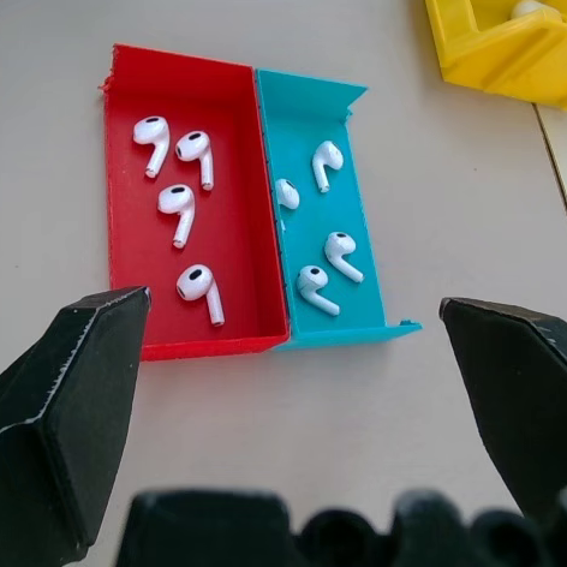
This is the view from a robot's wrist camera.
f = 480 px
> Is the breadth of the red tray smaller than 20 cm?
Yes.
> If I'm looking through this camera, how far away is the red tray?
About 25.9 cm.
> Please tell me the depth of the earbud at (195, 284) as seen from the camera.
About 22.2 cm.
